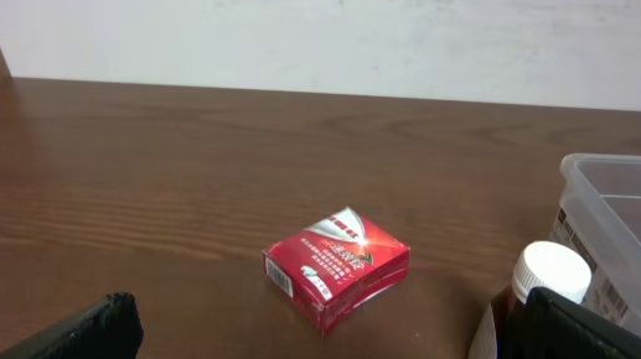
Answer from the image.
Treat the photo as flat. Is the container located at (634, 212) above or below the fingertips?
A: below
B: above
B
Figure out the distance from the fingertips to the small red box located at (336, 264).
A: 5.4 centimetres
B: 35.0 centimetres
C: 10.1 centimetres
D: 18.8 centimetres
D
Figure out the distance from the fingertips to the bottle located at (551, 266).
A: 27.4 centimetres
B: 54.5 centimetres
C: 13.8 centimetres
C
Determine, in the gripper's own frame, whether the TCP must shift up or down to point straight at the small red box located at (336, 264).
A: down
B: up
A
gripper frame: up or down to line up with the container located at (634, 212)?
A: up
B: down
B
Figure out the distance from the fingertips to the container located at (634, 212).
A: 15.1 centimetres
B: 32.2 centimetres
B
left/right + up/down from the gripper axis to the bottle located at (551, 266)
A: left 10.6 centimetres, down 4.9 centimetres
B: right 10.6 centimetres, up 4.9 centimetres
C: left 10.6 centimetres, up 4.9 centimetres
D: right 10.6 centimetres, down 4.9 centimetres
D
